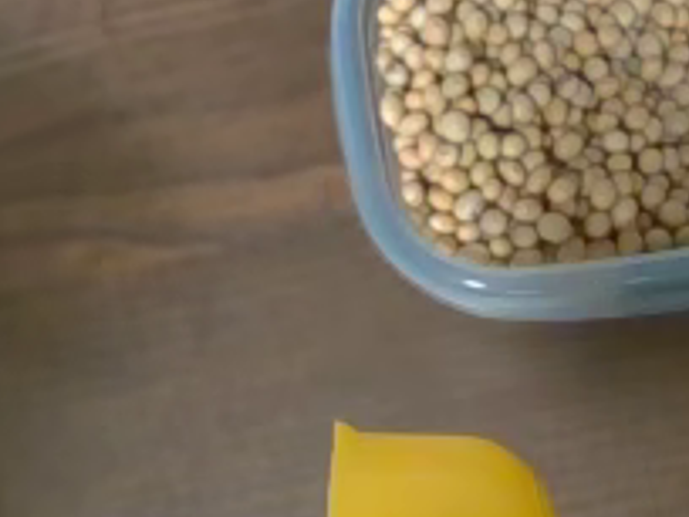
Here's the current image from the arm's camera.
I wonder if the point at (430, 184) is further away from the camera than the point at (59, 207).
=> no
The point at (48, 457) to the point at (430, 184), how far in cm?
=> 15.4cm
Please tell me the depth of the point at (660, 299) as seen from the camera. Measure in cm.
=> 25.5cm
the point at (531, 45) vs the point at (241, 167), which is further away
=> the point at (241, 167)
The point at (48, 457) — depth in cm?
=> 33.9cm
